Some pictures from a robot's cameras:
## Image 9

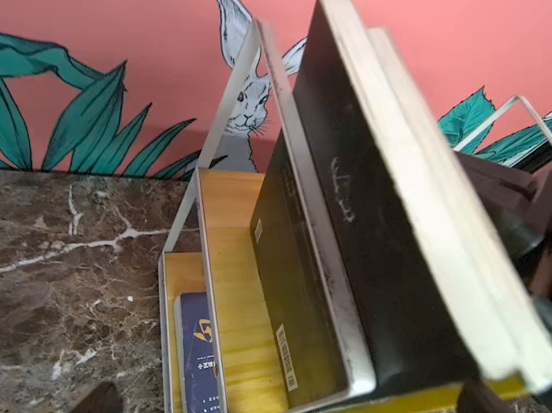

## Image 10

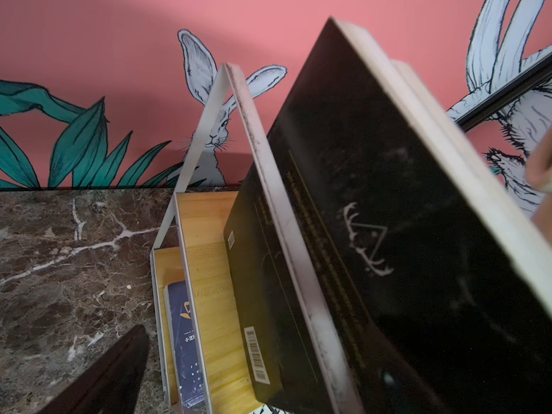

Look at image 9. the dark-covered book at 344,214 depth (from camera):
15.8 centimeters.
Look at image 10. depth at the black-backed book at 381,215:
9.1 centimeters.
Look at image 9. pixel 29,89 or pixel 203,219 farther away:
Pixel 29,89.
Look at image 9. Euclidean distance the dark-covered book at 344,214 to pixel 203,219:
18.8 centimeters.
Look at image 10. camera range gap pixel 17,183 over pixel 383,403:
25.4 centimeters.
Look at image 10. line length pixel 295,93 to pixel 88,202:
42.4 centimeters.
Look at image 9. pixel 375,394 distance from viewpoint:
14.7 centimeters.
